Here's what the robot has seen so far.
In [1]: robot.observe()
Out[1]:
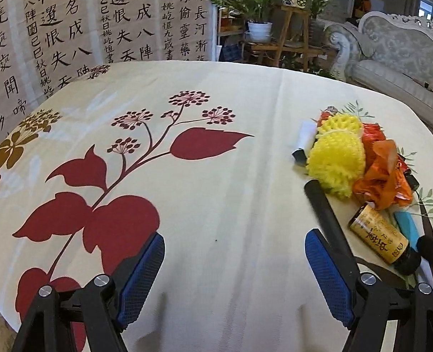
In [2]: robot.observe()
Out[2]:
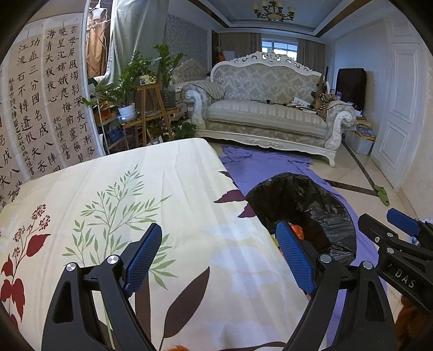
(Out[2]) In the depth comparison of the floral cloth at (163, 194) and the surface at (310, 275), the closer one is the surface at (310, 275).
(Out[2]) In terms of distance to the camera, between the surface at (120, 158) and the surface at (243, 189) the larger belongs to the surface at (243, 189).
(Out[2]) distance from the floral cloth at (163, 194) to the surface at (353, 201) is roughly 1507 mm
